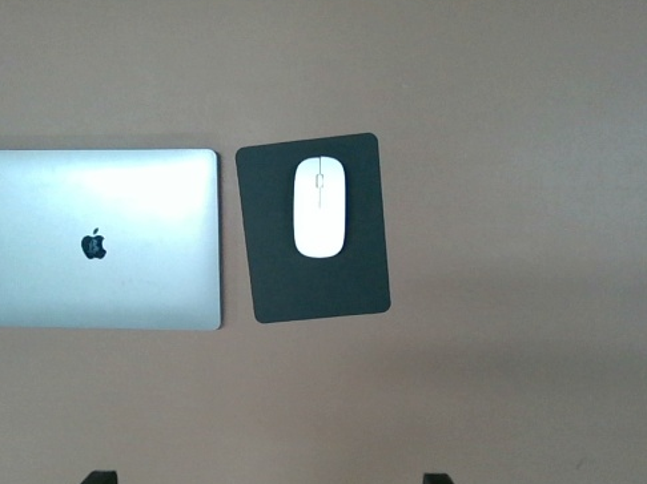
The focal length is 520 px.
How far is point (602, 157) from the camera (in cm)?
57.9
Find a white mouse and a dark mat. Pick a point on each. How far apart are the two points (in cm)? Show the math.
White mouse: at (320, 209), depth ≈ 58.3 cm
Dark mat: at (320, 286), depth ≈ 62.0 cm
Offset across the image ≈ 8.6 cm
Depth offset = 62.0 - 58.3 = 3.7 cm
Total distance = sqrt(offset across the image^2 + depth offset^2) = sqrt(8.6^2 + 3.7^2) = 9.4 cm
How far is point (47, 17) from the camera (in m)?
0.580
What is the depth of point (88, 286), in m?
0.624
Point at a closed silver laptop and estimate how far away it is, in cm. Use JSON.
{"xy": [91, 238], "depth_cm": 61.2}
